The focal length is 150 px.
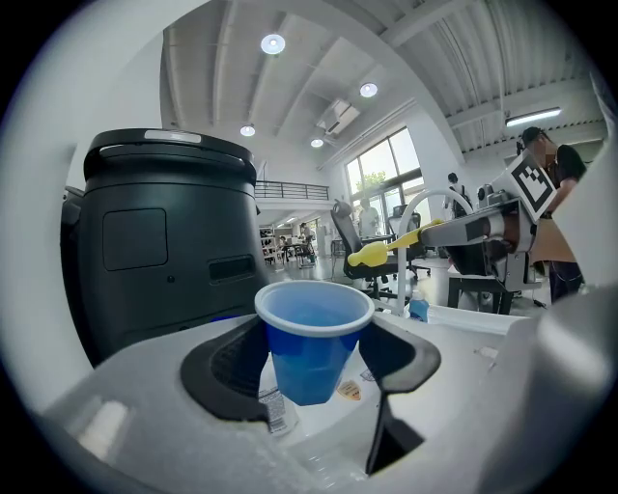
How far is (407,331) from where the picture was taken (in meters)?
0.065

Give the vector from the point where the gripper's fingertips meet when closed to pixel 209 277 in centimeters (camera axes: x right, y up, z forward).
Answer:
(-24.4, -3.0, 18.2)

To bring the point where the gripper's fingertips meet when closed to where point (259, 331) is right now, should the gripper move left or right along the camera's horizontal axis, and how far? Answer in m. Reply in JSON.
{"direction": "left", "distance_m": 0.042}

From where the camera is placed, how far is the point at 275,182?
544.2 centimetres

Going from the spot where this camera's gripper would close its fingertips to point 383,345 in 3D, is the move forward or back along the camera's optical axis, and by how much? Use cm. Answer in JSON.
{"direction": "back", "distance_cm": 3.5}

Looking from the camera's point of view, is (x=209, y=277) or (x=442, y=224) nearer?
(x=442, y=224)

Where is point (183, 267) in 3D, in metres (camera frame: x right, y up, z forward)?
(-0.276, -0.057, 0.255)

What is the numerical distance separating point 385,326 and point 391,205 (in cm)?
549.7

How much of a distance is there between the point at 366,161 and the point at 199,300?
6275 millimetres

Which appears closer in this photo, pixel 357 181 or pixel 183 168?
pixel 183 168

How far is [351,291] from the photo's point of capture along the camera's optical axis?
114mm

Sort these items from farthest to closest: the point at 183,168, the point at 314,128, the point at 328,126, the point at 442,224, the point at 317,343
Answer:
the point at 314,128
the point at 328,126
the point at 183,168
the point at 442,224
the point at 317,343

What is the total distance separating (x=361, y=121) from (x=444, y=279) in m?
5.247

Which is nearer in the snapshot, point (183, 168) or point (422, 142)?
point (183, 168)

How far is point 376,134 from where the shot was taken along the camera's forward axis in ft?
13.355

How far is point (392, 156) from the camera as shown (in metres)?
4.104

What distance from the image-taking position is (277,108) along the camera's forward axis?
3.668 m

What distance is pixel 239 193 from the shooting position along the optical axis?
1.271 ft

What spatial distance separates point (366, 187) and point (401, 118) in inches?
108.07

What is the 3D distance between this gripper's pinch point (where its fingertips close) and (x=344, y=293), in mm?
23

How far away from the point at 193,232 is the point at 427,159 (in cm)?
482.0

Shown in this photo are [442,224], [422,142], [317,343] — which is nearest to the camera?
[317,343]

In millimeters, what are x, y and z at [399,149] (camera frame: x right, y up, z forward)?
(2853, 3009, 3836)

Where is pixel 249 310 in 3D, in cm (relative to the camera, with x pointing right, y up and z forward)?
(-16.6, -18.6, 35.5)

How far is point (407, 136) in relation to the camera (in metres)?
3.474

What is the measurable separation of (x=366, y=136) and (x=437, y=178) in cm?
280.6

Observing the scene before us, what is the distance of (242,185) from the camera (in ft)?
1.309
